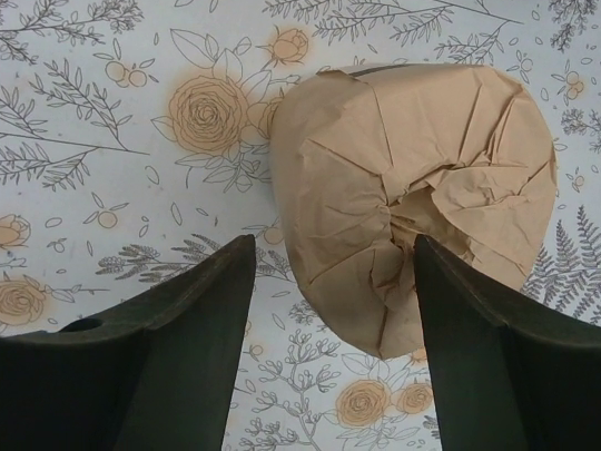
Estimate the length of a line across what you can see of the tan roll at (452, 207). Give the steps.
Real span: about 10.3 cm
Endpoints: (280, 220), (555, 200)
Span in the image = sqrt((555 - 280)^2 + (220 - 200)^2) = 276 px
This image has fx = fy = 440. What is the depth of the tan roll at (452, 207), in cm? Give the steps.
Distance from the camera = focal length * real span / span in the image = 440 * 10.3 / 276 = 16.4 cm
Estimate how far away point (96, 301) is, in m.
0.238
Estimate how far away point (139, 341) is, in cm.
6.4
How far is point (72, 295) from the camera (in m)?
0.234
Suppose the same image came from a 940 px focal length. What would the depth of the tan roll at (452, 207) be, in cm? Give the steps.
Distance from the camera = focal length * real span / span in the image = 940 * 10.3 / 276 = 35.1 cm
